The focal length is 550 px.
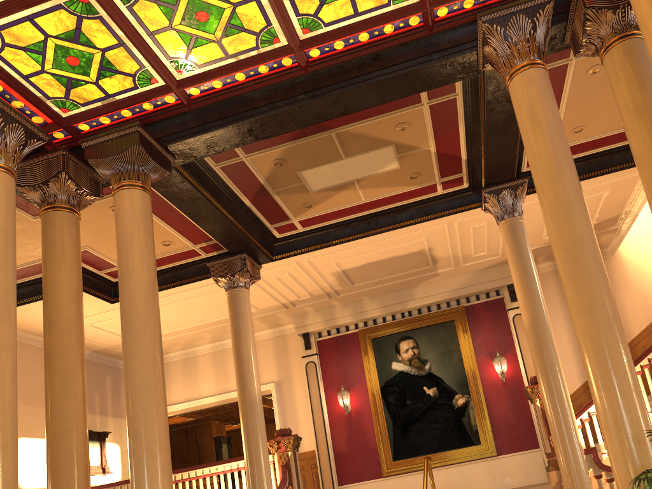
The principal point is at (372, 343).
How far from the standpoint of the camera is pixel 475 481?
1188 cm

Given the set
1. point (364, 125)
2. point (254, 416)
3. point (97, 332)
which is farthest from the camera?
point (97, 332)

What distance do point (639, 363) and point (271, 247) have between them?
6.00 m

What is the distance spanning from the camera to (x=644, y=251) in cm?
1245

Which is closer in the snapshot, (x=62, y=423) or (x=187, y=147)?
(x=62, y=423)

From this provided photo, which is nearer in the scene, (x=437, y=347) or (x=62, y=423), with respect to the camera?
(x=62, y=423)

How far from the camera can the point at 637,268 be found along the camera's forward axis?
12397mm

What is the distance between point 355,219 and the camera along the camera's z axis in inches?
343

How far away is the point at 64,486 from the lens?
4.89 metres

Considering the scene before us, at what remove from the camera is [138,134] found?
17.6 ft

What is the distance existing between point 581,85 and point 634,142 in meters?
2.43

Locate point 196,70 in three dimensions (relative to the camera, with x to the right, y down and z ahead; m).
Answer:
(-1.68, -2.59, 5.27)

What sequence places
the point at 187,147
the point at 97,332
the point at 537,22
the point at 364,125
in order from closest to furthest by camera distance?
the point at 537,22 → the point at 187,147 → the point at 364,125 → the point at 97,332

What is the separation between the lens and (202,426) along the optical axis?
53.2 ft

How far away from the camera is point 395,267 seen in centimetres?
1140

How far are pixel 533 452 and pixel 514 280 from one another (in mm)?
5369

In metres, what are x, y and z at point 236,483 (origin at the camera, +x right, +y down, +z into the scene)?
(-2.20, 2.36, 9.28)

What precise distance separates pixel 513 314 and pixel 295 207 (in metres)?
6.25

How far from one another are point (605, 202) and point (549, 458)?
4.96 meters

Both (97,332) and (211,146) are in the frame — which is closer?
(211,146)

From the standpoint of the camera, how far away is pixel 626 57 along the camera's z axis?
4652mm

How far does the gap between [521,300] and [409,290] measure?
5.25 metres

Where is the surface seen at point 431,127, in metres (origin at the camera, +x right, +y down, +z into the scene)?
(0.72, -2.65, 6.81)
